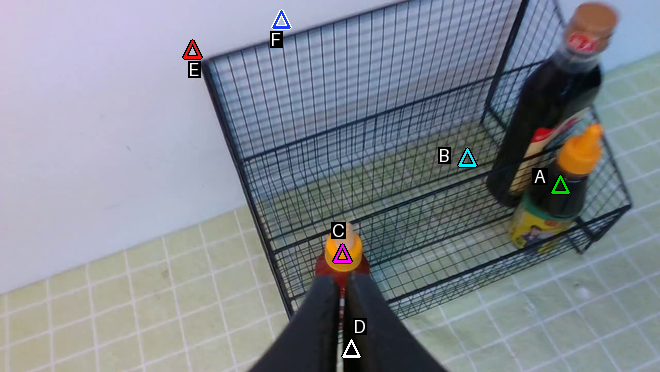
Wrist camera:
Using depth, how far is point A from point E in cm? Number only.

34.9

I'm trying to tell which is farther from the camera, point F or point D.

point F

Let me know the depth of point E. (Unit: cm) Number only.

38.5

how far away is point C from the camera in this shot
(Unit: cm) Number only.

39.6

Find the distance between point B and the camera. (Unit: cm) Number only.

64.9

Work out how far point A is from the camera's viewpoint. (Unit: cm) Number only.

43.4

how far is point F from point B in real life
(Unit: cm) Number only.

35.3

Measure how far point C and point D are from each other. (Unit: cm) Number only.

30.4

